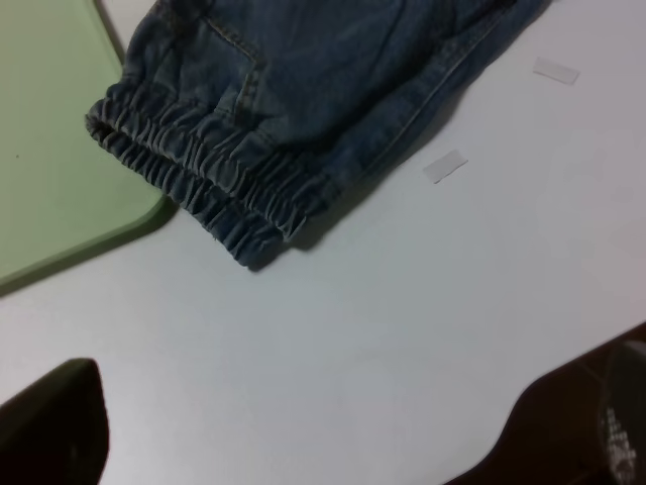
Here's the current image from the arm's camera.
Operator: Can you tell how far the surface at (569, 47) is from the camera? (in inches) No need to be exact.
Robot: 17 in.
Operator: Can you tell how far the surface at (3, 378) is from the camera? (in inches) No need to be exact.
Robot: 13 in.
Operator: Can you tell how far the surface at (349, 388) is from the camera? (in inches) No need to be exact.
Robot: 13 in.
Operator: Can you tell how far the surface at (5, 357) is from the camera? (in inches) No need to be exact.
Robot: 13 in.
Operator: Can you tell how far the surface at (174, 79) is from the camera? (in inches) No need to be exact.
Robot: 14 in.
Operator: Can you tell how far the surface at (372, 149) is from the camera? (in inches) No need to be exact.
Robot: 14 in.
